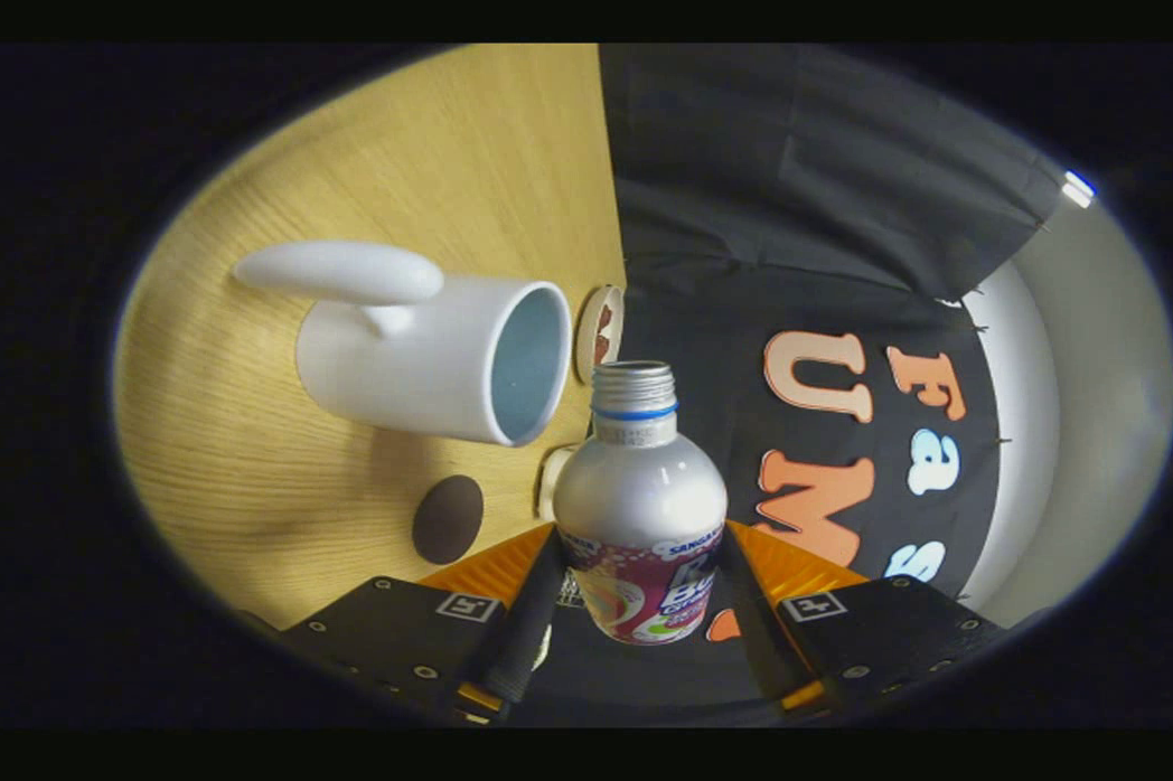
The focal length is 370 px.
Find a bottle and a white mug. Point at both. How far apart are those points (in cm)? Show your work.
Bottle: pixel (640, 493), depth: about 10.8 cm
White mug: pixel (431, 350), depth: about 10.0 cm
Offset across the image: about 8.2 cm
Depth offset = 10.8 - 10.0 = 0.8 cm
Total distance = sqrt(offset across the image^2 + depth offset^2) = sqrt(8.2^2 + 0.8^2) = 8.2 cm
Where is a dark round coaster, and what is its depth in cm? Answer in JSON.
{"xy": [451, 507], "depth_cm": 27.5}
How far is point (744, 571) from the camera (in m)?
0.10
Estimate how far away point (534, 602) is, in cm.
9.2
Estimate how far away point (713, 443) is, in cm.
80.4
